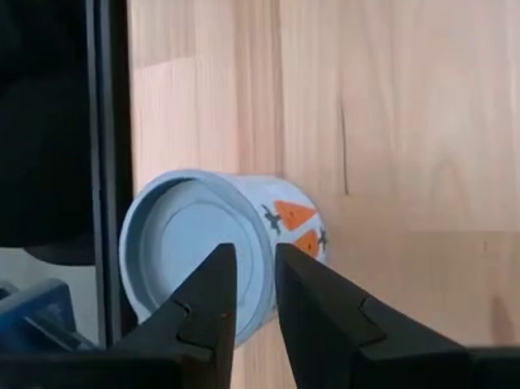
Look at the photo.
**Question:** How far does the carrot-label can located at <182, 232> sit from the gripper fingertips in centimeters? Number only.
**Answer:** 4.6

